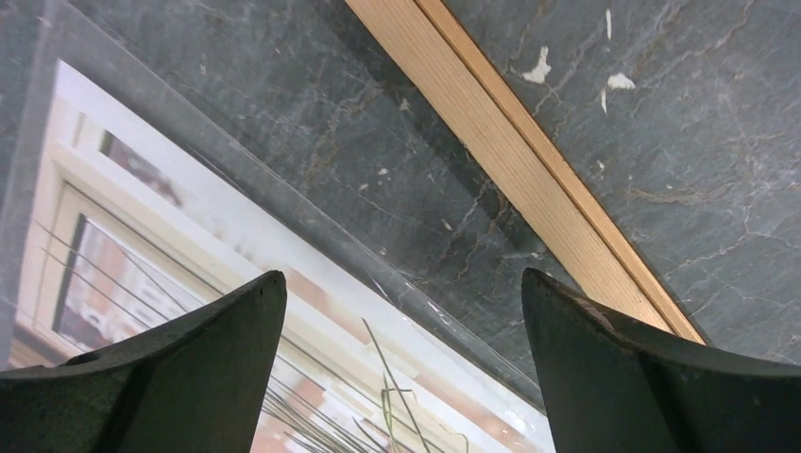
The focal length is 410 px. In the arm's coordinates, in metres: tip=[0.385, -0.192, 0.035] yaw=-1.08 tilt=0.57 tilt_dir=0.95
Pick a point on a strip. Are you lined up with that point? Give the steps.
Strip: pixel (418, 32)
Spot straight below the gripper: (415, 255)
Offset right in the picture ~ 0.002 m
Offset up in the picture ~ 0.083 m
Picture right, in the arm's axes = (cos(yaw), sin(yaw)) = (cos(-1.08), sin(-1.08)) = (0.471, -0.882)
Picture up, in the arm's axes = (-sin(yaw), cos(yaw)) = (0.882, 0.471)
Move = offset right * picture right + offset up * picture up = 0.002 * (0.471, -0.882) + 0.083 * (0.882, 0.471) = (0.074, 0.037) m
New position = tip + move = (0.385, -0.192) + (0.074, 0.037) = (0.459, -0.155) m
Distance to move = sqrt(0.074**2 + 0.037**2) = 0.083 m
Lined up (within 0.02 m)? 0.083 >= 0.02, so no
